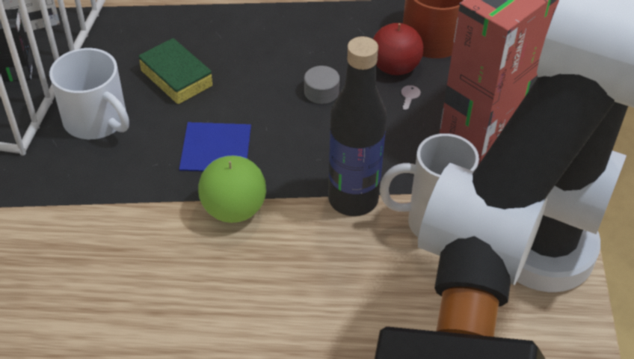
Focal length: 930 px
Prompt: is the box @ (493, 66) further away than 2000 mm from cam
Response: No.

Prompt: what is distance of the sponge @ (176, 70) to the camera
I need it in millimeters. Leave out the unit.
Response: 1205

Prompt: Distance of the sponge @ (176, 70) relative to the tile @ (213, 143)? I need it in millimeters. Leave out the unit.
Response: 122

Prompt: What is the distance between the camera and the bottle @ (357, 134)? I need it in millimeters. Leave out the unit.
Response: 982

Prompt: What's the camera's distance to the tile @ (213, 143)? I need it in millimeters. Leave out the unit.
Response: 1154

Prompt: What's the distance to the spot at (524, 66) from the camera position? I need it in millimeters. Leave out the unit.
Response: 1050

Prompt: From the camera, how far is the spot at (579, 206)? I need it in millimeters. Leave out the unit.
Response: 920

